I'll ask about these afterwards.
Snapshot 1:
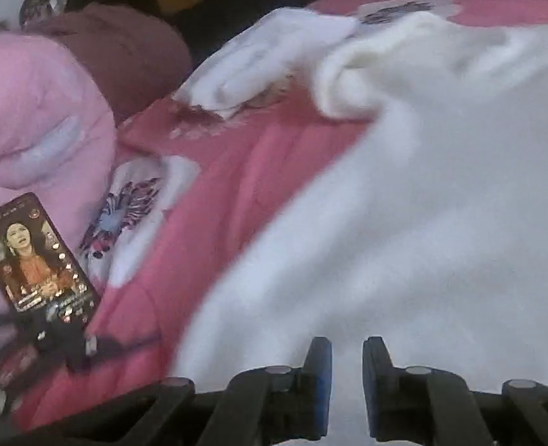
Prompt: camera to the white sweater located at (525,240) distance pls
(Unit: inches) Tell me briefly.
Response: 9.6 in.

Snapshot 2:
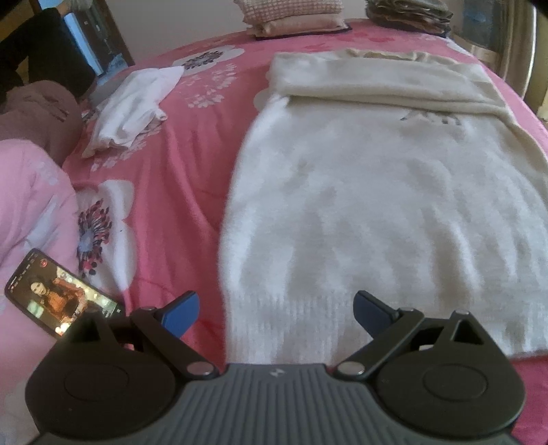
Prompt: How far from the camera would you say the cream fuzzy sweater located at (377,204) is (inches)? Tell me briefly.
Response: 9.2 in or so.

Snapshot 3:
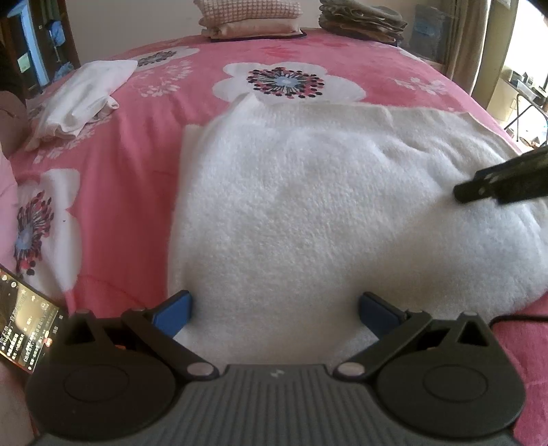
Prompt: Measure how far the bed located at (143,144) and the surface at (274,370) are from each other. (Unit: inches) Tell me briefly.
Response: About 11.5 in.

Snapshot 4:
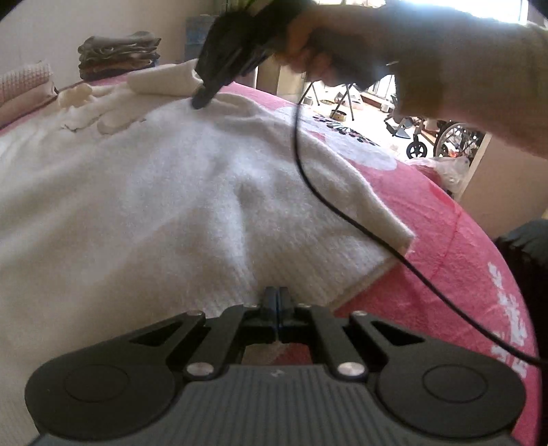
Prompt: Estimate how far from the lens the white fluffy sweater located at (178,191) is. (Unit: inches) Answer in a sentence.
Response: It's about 8.1 in away.

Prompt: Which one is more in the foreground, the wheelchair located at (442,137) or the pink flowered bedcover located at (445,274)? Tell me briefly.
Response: The pink flowered bedcover.

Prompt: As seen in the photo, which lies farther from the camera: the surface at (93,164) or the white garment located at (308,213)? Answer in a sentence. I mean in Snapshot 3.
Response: That's the surface at (93,164).

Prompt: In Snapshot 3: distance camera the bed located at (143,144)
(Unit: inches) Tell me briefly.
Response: 10.3 in or so.

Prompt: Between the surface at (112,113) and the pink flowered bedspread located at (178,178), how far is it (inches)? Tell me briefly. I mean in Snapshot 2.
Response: Just about 10.2 in.

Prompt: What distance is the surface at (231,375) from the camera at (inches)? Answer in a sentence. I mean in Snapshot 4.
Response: I'd say 2.3 in.

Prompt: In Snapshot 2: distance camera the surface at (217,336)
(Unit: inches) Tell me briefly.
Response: Looks like 8.3 in.

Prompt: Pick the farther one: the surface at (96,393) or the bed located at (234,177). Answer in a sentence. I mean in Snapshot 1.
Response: It would be the bed located at (234,177).

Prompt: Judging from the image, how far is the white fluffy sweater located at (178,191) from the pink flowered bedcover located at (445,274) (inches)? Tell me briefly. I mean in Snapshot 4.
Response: Around 9.7 in.

